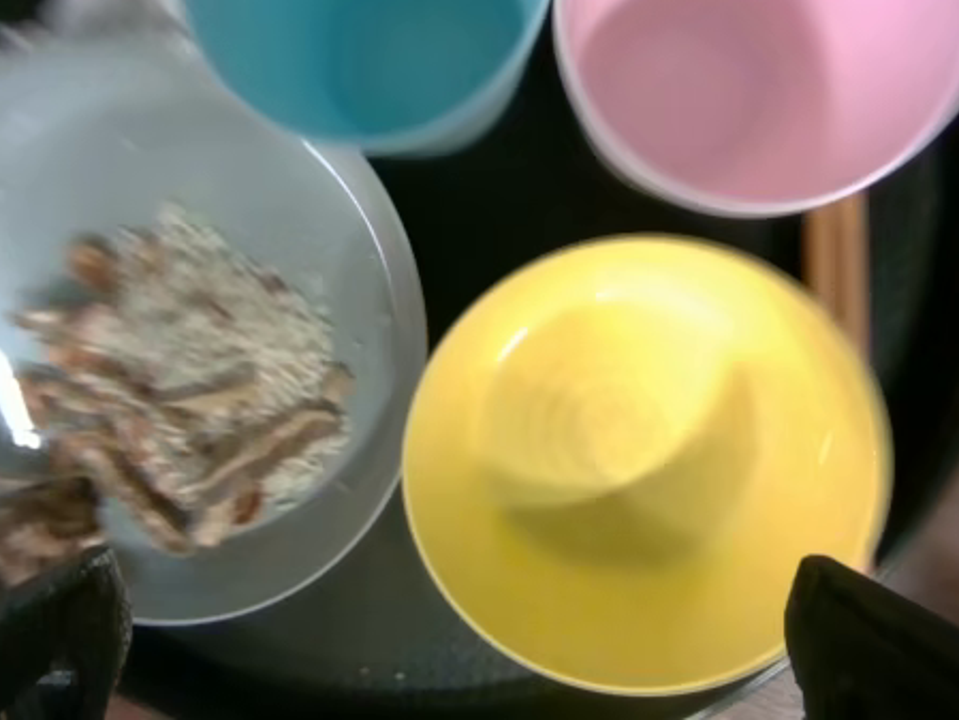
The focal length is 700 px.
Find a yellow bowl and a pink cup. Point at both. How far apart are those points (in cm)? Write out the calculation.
Yellow bowl: pixel (646, 449), depth ≈ 22.4 cm
Pink cup: pixel (769, 69), depth ≈ 20.2 cm
Difference in the image plane ≈ 11.9 cm
Depth difference = 22.4 − 20.2 = 2.2 cm
Straight-line distance = √(difference in the image plane² + depth difference²) = √(11.9² + 2.2²) = 12.1 cm
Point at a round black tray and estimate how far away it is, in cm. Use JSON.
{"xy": [362, 646], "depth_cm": 24.4}
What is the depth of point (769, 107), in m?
0.202
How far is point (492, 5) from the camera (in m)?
0.208
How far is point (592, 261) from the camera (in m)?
0.205
